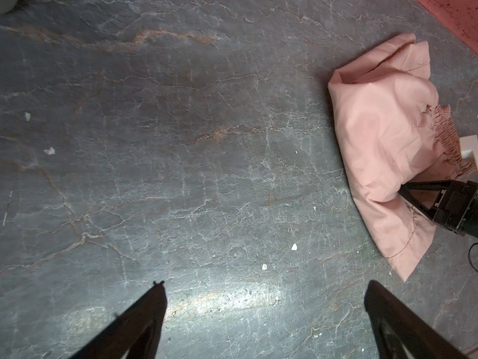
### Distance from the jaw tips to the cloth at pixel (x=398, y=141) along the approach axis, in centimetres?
24.9 centimetres.

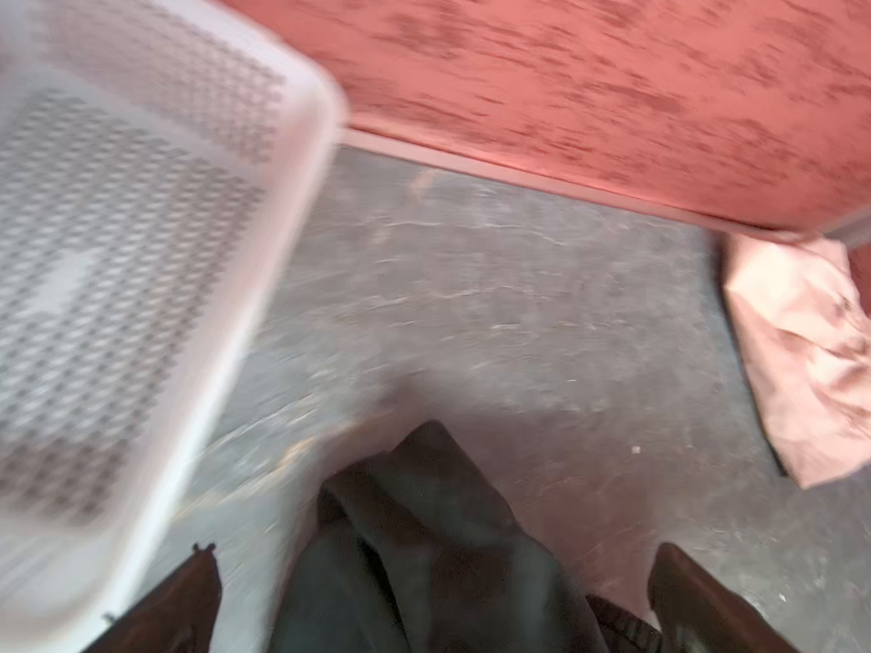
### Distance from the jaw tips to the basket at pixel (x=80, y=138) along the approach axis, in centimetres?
29.7 centimetres.

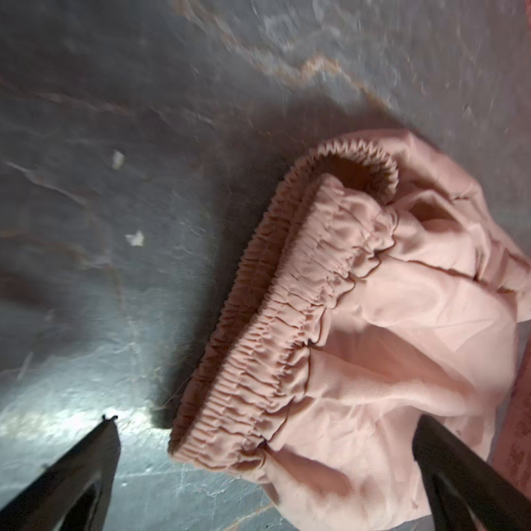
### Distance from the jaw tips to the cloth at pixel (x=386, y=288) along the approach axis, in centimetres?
6.2 centimetres.

